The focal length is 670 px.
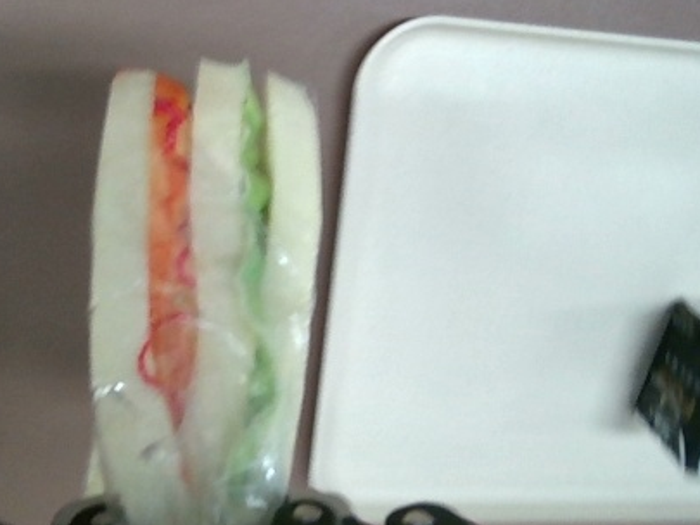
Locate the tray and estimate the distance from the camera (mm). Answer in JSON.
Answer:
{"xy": [503, 265], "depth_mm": 346}

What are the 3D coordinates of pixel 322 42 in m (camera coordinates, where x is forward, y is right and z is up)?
(0.291, -0.012, 0.097)

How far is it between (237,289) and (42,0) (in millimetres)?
200

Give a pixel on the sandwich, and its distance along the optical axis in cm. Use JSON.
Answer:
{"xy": [197, 320], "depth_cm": 13.2}

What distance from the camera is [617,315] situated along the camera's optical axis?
0.370m

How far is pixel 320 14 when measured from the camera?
0.942 ft

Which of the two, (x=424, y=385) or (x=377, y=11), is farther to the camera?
(x=424, y=385)

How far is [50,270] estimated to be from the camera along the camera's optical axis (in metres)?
0.307

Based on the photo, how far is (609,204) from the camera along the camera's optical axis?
0.345 meters

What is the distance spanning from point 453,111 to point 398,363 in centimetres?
13.2

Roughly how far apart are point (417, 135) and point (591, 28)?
9.3 centimetres

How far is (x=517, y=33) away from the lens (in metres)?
0.305

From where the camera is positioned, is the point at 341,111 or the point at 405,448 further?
the point at 405,448

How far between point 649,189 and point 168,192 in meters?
0.277

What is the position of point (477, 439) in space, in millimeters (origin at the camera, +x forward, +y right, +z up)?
(383, 71, -99)

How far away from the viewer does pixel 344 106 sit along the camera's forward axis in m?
0.303

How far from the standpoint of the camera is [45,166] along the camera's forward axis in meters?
0.289

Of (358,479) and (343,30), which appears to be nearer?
(343,30)

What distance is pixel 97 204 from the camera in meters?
0.143
